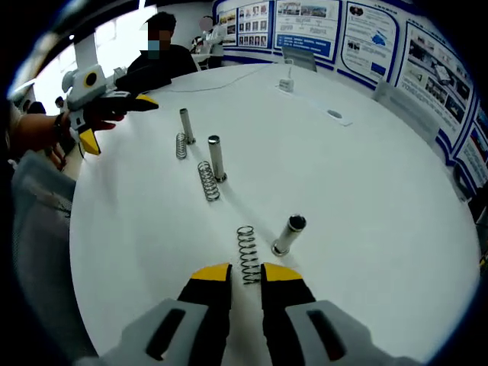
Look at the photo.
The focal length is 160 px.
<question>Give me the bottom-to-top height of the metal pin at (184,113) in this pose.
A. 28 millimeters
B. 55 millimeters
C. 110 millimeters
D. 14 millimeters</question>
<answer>B. 55 millimeters</answer>
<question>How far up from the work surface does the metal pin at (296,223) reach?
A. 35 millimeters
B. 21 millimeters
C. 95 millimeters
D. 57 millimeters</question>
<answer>D. 57 millimeters</answer>
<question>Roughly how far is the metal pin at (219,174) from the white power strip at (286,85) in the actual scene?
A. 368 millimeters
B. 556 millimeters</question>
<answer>A. 368 millimeters</answer>
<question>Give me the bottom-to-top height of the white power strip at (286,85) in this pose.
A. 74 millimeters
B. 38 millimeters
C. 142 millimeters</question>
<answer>B. 38 millimeters</answer>
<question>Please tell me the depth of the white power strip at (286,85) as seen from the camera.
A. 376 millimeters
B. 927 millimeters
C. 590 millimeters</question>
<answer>A. 376 millimeters</answer>
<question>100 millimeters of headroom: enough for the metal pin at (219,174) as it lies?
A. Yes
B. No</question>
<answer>A. Yes</answer>
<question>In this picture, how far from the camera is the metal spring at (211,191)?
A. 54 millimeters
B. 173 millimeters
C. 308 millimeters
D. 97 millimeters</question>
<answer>B. 173 millimeters</answer>
